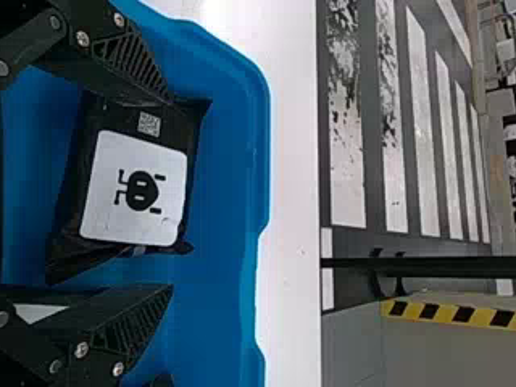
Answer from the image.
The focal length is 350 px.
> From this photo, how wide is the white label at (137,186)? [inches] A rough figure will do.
2 in
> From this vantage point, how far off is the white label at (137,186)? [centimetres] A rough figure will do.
22 cm
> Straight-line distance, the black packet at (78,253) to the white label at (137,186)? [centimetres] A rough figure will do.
5 cm
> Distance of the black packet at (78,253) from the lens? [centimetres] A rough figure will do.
20 cm
